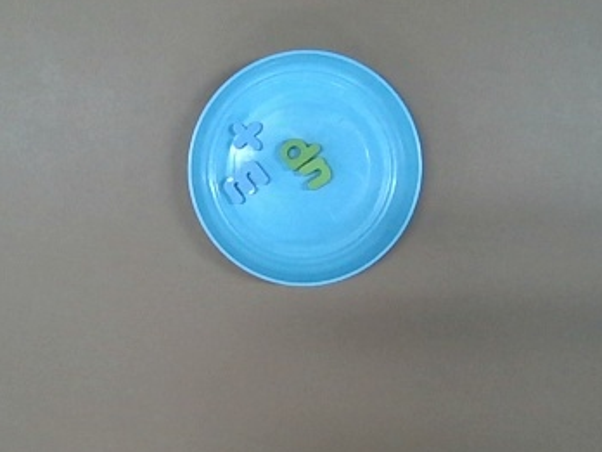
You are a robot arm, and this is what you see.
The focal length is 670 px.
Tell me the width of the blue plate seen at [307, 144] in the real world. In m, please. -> The blue plate seen at [307, 144]: about 0.199 m.
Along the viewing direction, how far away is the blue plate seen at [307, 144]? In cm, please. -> Depth: 58.5 cm.
